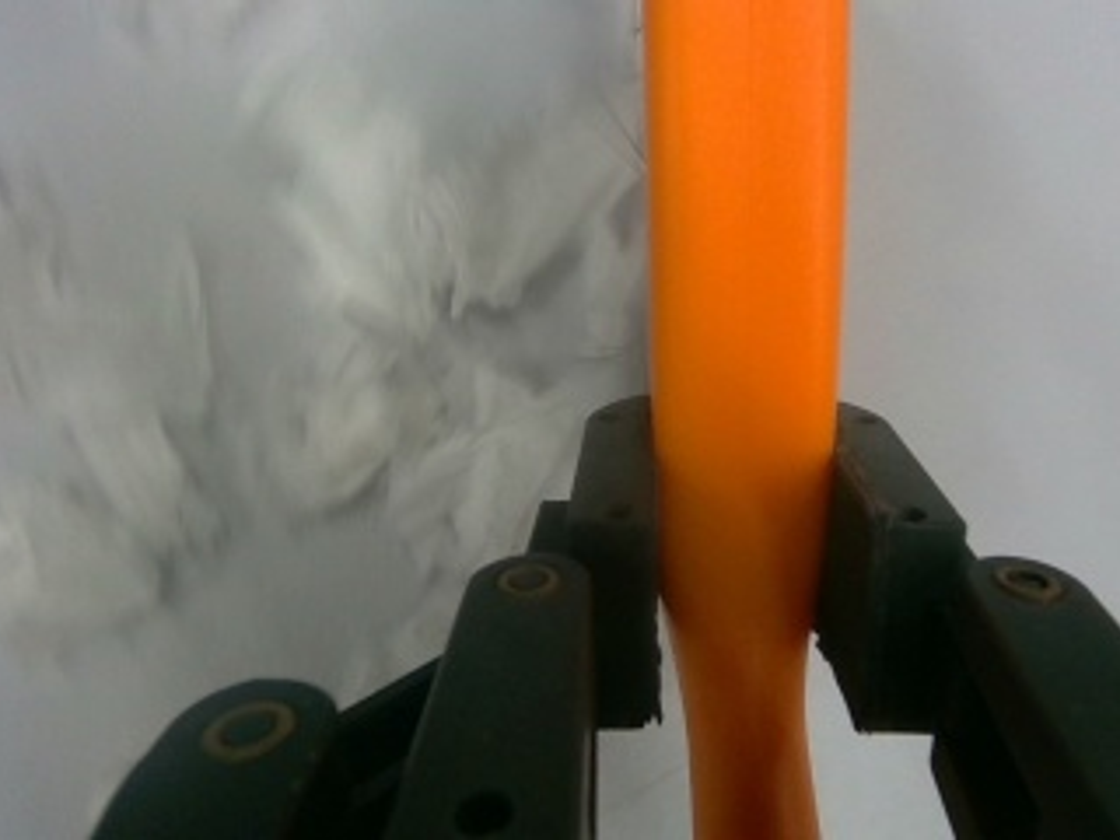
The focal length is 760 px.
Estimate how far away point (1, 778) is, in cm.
15.6
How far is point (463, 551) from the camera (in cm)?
16.7
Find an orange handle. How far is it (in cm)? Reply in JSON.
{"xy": [743, 78], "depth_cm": 7.8}
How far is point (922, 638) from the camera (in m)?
0.077
